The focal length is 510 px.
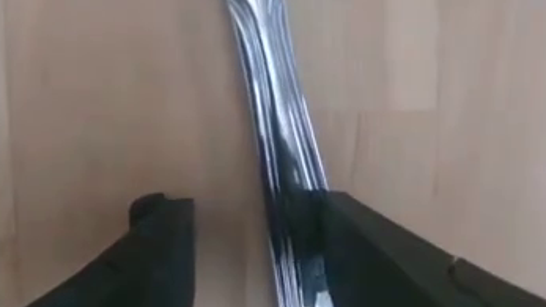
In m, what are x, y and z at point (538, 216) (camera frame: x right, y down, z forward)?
(0.052, 0.012, 0.108)

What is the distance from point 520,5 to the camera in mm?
101

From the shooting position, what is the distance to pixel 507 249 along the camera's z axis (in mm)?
107

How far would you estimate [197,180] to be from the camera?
85 millimetres

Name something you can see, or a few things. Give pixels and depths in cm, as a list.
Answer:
- stainless table knife (260, 63): 8.4 cm

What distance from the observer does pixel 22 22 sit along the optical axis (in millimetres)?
72

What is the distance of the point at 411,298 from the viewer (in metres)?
0.070

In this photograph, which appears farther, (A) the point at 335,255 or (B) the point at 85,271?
(A) the point at 335,255

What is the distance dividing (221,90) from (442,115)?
0.042 meters

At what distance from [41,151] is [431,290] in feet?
0.196

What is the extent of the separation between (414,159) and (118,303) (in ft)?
0.197

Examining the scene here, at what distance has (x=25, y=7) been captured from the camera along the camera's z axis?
0.236 feet

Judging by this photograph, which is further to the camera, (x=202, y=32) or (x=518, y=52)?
(x=518, y=52)

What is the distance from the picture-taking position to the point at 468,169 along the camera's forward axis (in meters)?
0.101

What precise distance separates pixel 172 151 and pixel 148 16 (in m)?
0.022

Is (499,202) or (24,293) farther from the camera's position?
(499,202)

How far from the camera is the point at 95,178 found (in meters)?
0.080

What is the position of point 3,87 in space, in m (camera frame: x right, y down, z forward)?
(-0.041, -0.010, 0.073)
